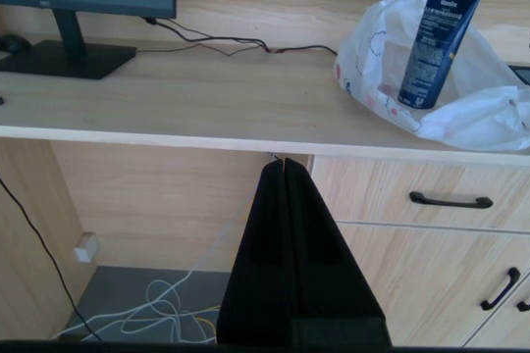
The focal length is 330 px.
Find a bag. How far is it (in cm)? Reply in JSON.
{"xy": [484, 118], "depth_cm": 43.2}
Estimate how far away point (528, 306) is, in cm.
66.5
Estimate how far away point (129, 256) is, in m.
1.32
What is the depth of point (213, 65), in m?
0.70
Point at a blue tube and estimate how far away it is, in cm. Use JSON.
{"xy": [448, 15], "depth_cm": 44.6}
